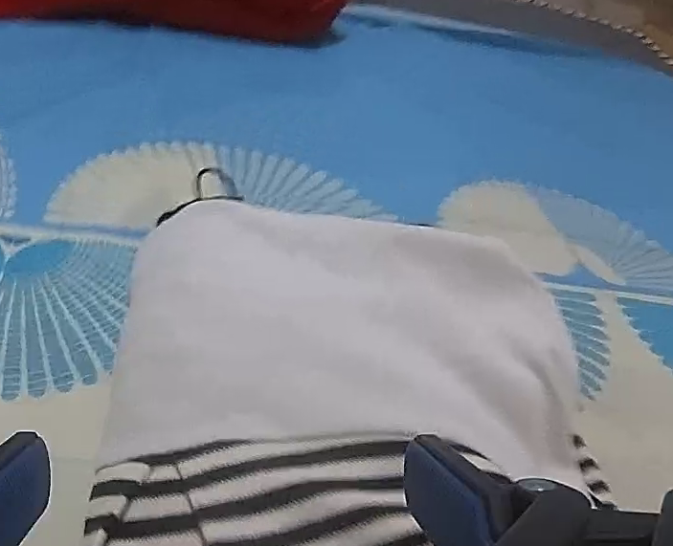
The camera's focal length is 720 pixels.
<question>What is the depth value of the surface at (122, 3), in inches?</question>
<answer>31.0</answer>
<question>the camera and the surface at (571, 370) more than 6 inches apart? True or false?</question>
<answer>true</answer>
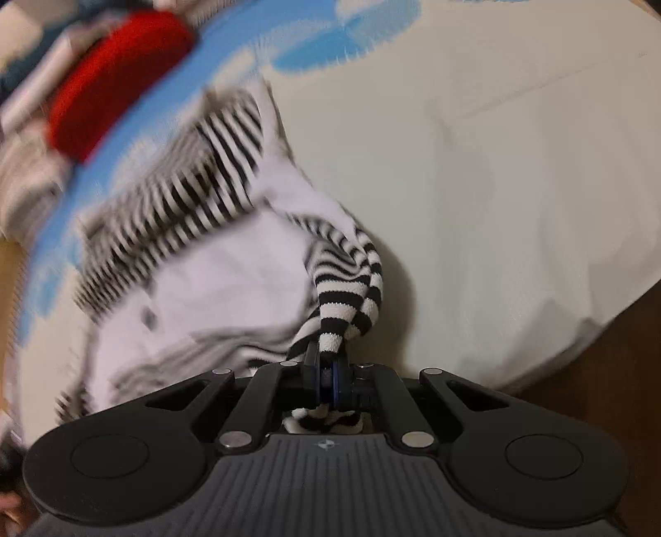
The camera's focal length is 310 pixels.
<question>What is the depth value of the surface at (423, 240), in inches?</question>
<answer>8.4</answer>
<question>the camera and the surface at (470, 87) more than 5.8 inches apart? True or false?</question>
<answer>true</answer>
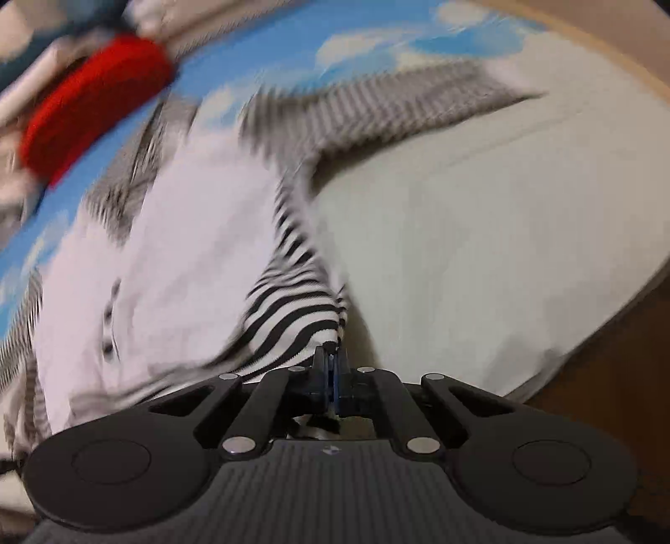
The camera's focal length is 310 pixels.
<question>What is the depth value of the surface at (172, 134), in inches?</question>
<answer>17.0</answer>
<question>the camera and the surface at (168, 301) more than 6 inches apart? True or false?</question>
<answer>true</answer>
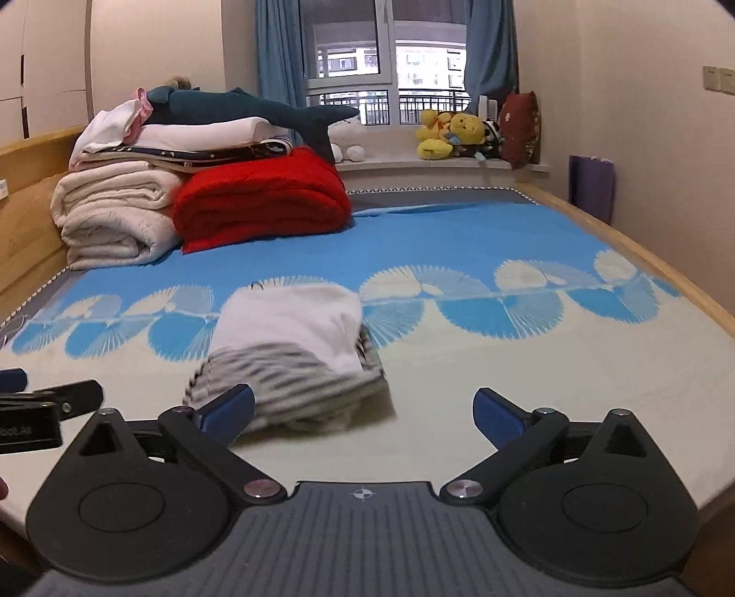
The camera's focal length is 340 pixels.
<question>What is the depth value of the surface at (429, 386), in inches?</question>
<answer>18.9</answer>
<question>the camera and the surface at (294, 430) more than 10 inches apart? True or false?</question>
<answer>true</answer>
